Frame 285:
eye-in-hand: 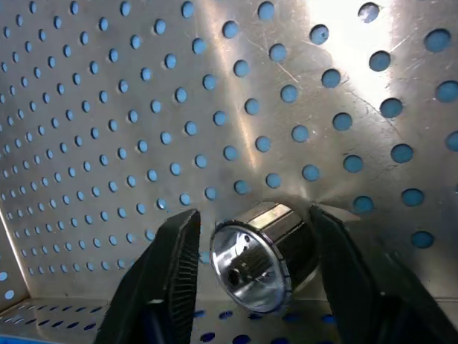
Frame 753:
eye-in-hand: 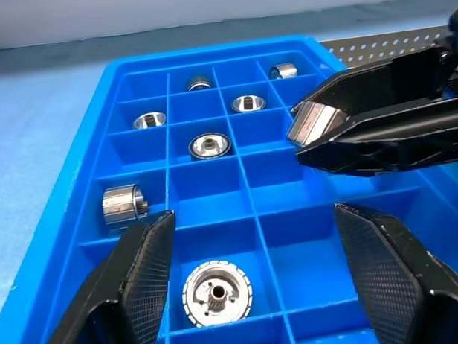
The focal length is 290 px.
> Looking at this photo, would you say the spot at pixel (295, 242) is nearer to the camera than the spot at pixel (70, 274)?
no
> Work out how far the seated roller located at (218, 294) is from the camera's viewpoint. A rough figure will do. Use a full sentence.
From where the picture was taken, the seated roller located at (218, 294) is about 16cm away.
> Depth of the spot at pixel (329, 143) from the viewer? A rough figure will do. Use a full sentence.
In camera coordinates, the spot at pixel (329, 143) has a depth of 11cm.
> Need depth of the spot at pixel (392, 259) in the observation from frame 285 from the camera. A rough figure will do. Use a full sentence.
The spot at pixel (392, 259) in the observation from frame 285 lies at roughly 7cm from the camera.
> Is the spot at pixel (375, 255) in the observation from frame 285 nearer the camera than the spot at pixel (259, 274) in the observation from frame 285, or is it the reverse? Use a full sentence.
Looking at the spot at pixel (375, 255) in the observation from frame 285 and the spot at pixel (259, 274) in the observation from frame 285, the camera sits closer to the spot at pixel (375, 255) in the observation from frame 285.
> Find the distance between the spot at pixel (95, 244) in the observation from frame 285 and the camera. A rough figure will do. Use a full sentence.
The spot at pixel (95, 244) in the observation from frame 285 has a depth from the camera of 19cm.
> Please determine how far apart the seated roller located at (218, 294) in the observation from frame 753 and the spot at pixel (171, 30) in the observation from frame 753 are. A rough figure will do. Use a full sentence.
Between the seated roller located at (218, 294) in the observation from frame 753 and the spot at pixel (171, 30) in the observation from frame 753, the distance is 52cm.
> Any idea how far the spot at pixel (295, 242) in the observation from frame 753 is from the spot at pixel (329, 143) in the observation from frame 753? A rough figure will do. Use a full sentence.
Taking depth into account, the spot at pixel (295, 242) in the observation from frame 753 and the spot at pixel (329, 143) in the observation from frame 753 are 10cm apart.
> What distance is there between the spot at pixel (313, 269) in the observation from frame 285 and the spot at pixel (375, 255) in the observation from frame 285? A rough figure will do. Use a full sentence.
The direct distance between the spot at pixel (313, 269) in the observation from frame 285 and the spot at pixel (375, 255) in the observation from frame 285 works out to 5cm.
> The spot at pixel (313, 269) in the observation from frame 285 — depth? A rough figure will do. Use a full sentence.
The camera is separated from the spot at pixel (313, 269) in the observation from frame 285 by 11cm.
